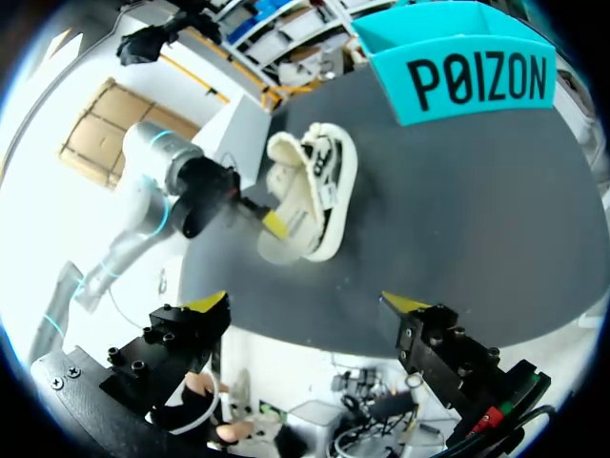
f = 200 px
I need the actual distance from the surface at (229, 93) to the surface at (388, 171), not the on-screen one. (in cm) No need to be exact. 230
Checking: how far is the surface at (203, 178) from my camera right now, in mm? 249
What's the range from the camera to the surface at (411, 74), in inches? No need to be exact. 8
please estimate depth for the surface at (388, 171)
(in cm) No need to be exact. 30
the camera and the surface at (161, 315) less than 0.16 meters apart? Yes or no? yes
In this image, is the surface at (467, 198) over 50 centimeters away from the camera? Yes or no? no
